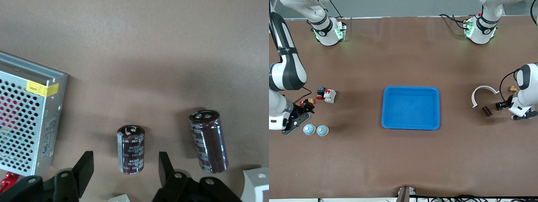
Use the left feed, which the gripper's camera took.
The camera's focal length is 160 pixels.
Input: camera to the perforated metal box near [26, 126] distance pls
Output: 161 mm
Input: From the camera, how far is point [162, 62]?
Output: 166 mm
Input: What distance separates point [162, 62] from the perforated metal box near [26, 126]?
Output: 151 mm
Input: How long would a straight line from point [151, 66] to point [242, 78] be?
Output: 93 mm
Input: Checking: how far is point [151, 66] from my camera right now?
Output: 168 mm
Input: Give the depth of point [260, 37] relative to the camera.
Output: 152 mm
